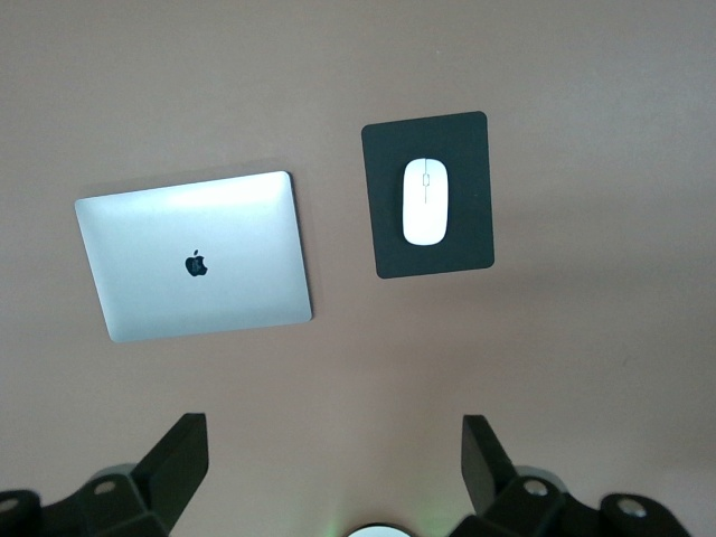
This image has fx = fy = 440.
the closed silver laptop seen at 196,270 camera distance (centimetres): 61.1
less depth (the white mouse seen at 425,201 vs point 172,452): point 172,452
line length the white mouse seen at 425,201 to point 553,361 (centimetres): 30.8
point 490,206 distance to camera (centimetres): 58.7
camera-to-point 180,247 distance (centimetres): 60.5
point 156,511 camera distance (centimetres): 11.1
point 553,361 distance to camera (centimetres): 63.5
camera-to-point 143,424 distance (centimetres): 67.7
